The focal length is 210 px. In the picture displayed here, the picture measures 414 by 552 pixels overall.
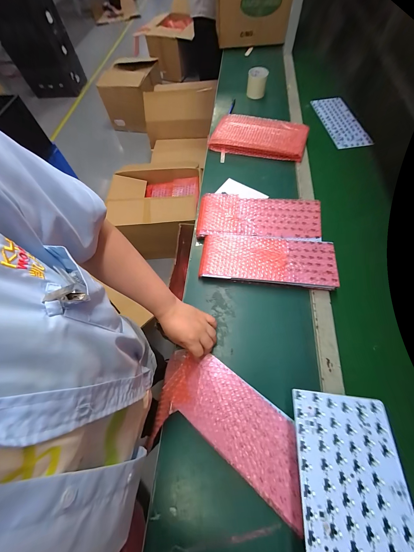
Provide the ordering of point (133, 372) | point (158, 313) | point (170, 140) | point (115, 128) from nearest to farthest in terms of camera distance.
1. point (133, 372)
2. point (158, 313)
3. point (170, 140)
4. point (115, 128)

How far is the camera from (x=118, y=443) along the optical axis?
0.789 feet

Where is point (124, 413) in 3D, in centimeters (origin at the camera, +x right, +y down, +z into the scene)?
(-10.2, 17.0, 25.9)

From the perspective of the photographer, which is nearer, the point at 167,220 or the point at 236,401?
the point at 236,401

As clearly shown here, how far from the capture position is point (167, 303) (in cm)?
39.7

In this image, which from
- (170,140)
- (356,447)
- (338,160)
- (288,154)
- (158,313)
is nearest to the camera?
(356,447)

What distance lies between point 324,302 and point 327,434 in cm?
26.9

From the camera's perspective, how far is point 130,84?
5.754 ft

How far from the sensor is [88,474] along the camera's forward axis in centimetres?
16.3

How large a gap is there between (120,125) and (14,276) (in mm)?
2550

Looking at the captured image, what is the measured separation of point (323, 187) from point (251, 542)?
1.300 meters

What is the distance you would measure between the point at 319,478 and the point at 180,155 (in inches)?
62.51

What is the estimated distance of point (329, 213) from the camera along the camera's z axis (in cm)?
120.1

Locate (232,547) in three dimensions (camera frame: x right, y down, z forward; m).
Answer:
(0.040, 0.424, 0.329)

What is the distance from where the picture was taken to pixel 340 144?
723 mm

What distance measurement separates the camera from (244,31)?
1009 mm

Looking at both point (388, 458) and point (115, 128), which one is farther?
point (115, 128)

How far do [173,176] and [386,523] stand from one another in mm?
1447

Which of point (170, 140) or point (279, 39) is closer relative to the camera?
point (279, 39)

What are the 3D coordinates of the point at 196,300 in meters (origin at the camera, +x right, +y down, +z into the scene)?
(-0.026, 0.061, 0.512)

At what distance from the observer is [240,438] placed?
0.380 metres

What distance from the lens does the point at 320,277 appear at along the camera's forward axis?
0.482m

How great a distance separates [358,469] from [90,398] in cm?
33.3
